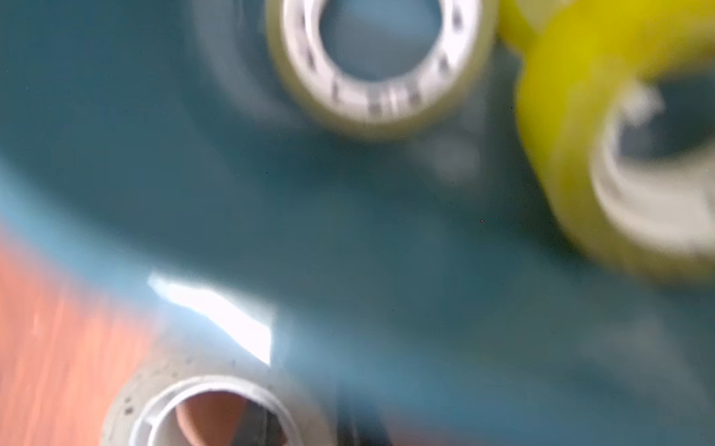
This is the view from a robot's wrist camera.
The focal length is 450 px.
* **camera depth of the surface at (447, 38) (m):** 0.084
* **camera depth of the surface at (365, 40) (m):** 0.098
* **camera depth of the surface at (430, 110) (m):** 0.084
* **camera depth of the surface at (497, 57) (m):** 0.095
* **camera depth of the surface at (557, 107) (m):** 0.069
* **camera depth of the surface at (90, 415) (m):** 0.121
